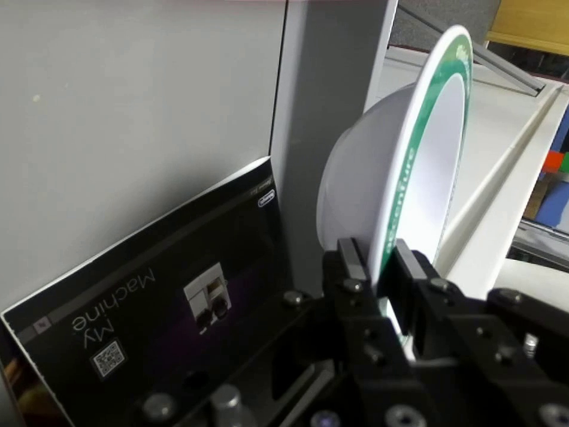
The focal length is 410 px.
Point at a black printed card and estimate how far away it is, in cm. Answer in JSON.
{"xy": [130, 324], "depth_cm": 25.6}
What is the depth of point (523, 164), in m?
0.67
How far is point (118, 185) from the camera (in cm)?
22.9
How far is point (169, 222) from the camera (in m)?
0.27
